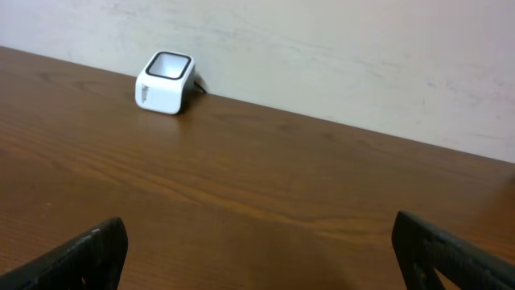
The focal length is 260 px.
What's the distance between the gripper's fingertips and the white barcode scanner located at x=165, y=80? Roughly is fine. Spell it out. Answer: Forty-five centimetres
